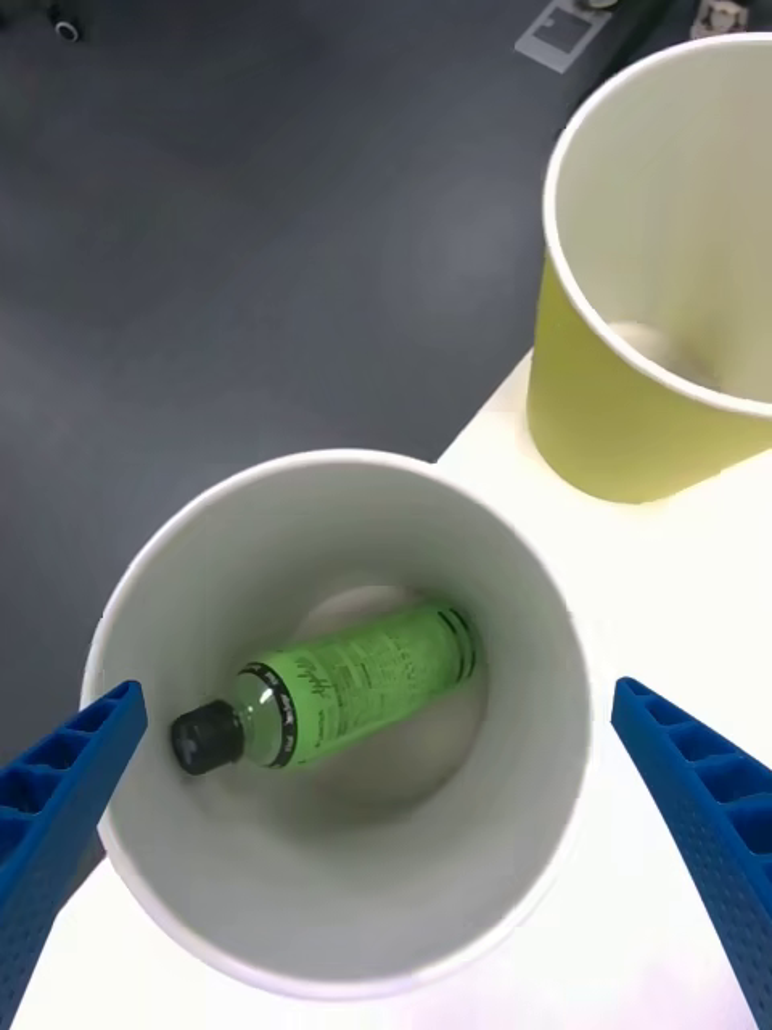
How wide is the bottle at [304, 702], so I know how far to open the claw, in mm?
61 mm
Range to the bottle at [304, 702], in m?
0.330 m
